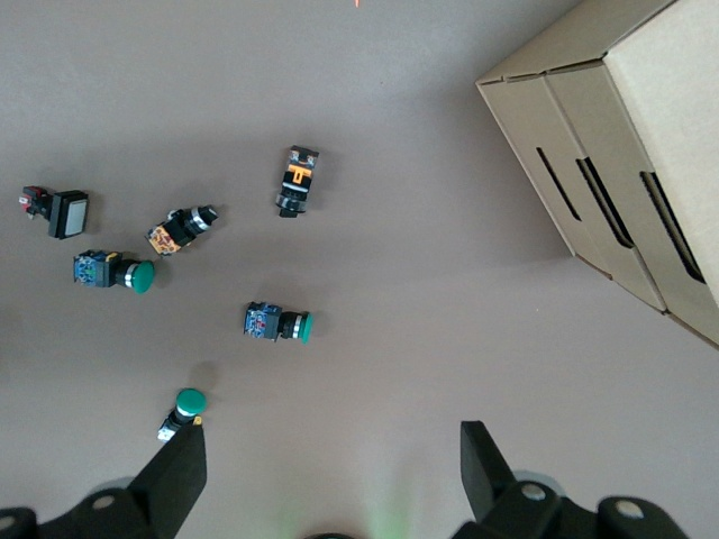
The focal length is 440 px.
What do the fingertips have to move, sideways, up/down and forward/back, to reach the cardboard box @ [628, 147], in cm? right: 17.3 cm; up: 12.2 cm; forward: 10.9 cm
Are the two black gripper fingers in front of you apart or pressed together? Apart
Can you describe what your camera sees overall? Several small electronic modules, most of them dark and some with teal round ends, are scattered over a plain grey surface. A large beige box-like object with dark slots is at the upper right. Black gripper fingers reach in from the bottom edge.
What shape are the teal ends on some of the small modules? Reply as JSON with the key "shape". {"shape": "round"}
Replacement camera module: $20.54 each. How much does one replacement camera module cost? One replacement camera module costs $20.54.
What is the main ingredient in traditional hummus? Chickpeas
